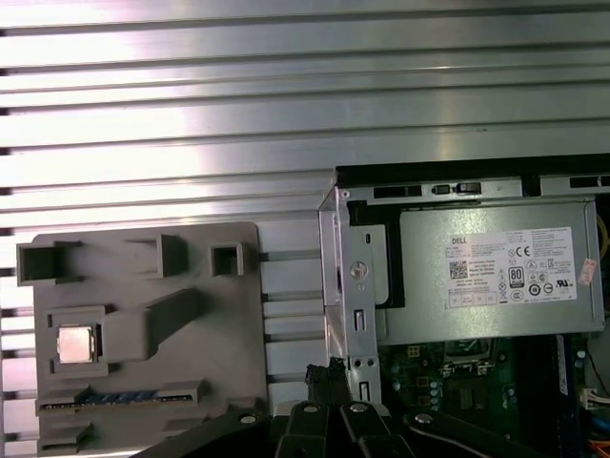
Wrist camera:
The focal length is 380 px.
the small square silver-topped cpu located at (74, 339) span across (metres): 0.033
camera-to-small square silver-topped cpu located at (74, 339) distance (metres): 0.347
